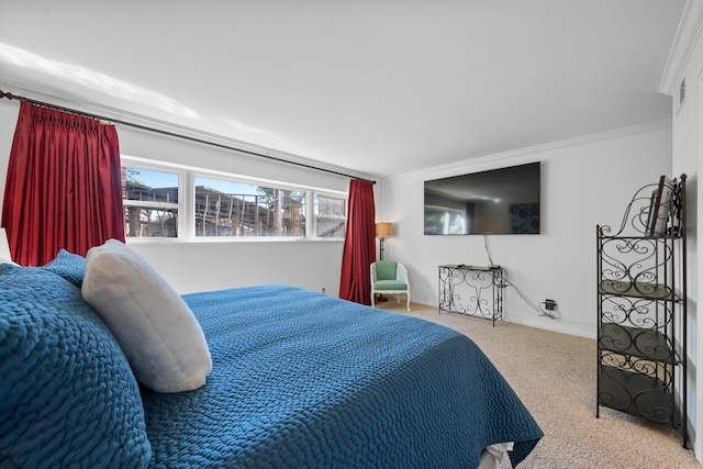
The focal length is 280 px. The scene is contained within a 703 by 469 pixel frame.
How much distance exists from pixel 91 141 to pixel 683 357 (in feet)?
14.4

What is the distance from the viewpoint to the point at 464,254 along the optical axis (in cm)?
413

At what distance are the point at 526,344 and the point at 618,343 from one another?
3.92 ft

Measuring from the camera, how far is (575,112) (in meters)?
2.56

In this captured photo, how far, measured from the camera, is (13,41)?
165cm

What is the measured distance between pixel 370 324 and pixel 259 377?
63 cm

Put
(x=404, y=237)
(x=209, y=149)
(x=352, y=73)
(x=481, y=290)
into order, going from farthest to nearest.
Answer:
(x=404, y=237) > (x=481, y=290) > (x=209, y=149) > (x=352, y=73)

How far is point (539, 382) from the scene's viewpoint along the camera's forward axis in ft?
7.08

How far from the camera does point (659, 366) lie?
232cm

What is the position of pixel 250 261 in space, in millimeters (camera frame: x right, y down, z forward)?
(-1242, 339, 3492)

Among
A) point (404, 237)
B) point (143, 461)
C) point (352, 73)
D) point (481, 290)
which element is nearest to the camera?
point (143, 461)

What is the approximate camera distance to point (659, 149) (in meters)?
2.78

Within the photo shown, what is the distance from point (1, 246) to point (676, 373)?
429cm

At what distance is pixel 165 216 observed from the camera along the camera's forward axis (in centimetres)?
299

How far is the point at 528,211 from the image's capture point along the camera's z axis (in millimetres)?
3467

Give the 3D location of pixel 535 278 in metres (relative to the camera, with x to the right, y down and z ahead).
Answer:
(2.27, 0.54, 3.49)

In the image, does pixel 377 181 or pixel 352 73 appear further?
pixel 377 181

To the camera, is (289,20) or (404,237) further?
(404,237)

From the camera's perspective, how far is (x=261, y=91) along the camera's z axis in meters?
2.19

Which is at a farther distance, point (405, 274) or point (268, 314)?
point (405, 274)

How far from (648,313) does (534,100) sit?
7.85ft

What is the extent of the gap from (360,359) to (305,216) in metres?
3.44

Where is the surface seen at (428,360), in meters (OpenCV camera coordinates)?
(0.29, 0.47, 1.04)
